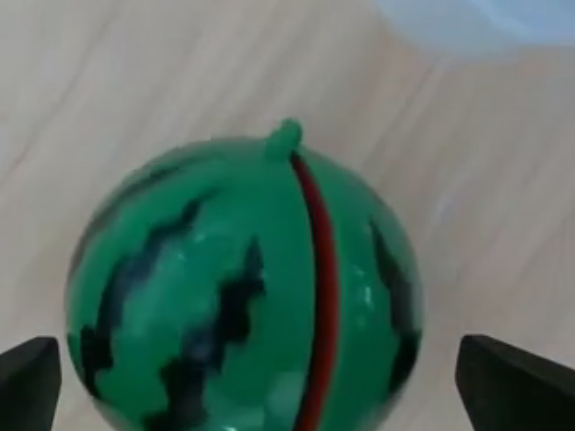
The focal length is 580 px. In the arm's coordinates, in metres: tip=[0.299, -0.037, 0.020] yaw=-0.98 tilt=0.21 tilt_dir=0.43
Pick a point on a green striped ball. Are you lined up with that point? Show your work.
Green striped ball: at (243, 304)
Where the gripper would land: (264, 367)
Offset right in the image ≈ -0.006 m
Offset up in the image ≈ 0.016 m
Image right, in the arm's axes = (cos(yaw), sin(yaw)) = (cos(-0.98), sin(-0.98)) = (0.557, -0.830)
Image up, in the arm's axes = (-sin(yaw), cos(yaw)) = (0.830, 0.557)
Move = offset right × image right + offset up × image up = -0.006 × (0.557, -0.830) + 0.016 × (0.830, 0.557) = (0.010, 0.014) m
Goal = tip + move = (0.299, -0.037) + (0.010, 0.014) = (0.309, -0.023) m
Distance to move = √(0.010² + 0.014²) = 0.017 m
Lined up (within 0.02 m)? 0.017 < 0.02, so yes
